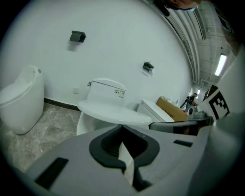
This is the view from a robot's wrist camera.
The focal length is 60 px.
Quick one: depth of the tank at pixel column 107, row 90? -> 55.2 cm
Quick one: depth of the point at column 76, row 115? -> 73.5 cm
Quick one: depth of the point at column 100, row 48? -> 60.5 cm
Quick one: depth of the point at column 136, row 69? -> 88.8 cm
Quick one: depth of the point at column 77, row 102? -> 78.4 cm
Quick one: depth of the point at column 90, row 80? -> 74.2 cm
